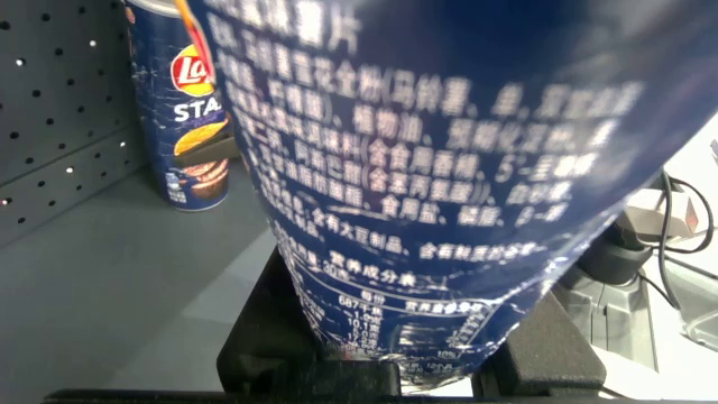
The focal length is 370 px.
the surface at (68, 256) depth (centimeters) ... 29.0
lens-to-surface at (135, 249) distance (centimeters) ... 31.1
the surface at (162, 247) to the surface at (63, 303) depth separation (centimeters) ... 5.4
depth at the surface at (99, 329) (centimeters) ... 26.3
the surface at (185, 324) depth from viewpoint (centimeters) ... 28.3
line length the surface at (63, 303) to the surface at (99, 329) (centimeters) ... 3.4
point-to-point distance the surface at (45, 324)–the surface at (162, 247) (centimeters) ... 9.2
